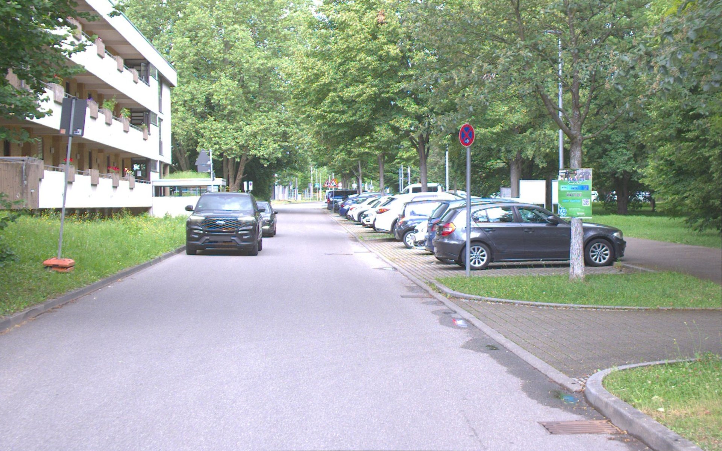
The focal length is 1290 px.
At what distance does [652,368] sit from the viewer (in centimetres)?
1185

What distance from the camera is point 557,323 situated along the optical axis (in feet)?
55.0

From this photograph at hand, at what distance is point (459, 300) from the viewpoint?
795 inches

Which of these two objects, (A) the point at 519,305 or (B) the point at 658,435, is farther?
(A) the point at 519,305

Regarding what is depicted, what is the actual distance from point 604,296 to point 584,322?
2.97m

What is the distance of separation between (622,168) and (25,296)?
61.7 meters

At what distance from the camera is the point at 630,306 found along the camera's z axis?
18.7m

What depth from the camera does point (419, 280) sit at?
25.2 m

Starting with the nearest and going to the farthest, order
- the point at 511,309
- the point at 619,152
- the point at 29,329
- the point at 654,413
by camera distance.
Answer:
the point at 654,413 → the point at 29,329 → the point at 511,309 → the point at 619,152

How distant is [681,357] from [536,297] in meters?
6.56

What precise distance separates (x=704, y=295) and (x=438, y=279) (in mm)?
6063

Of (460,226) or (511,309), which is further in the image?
(460,226)

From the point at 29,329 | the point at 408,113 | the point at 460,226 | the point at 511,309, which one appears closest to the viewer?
the point at 29,329

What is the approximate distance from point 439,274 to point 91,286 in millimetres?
8129

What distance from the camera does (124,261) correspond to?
2497 centimetres

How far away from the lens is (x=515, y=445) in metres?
8.44

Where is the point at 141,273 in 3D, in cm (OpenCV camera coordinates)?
(-435, 105, 2581)

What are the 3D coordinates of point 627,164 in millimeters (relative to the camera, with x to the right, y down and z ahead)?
(15629, -3264, 75050)

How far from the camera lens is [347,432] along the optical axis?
883cm

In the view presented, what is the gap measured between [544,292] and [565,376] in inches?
341

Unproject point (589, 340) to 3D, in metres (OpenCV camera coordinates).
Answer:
(2.63, 1.36, 14.72)

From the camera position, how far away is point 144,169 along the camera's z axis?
6507 cm

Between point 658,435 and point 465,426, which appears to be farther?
point 465,426
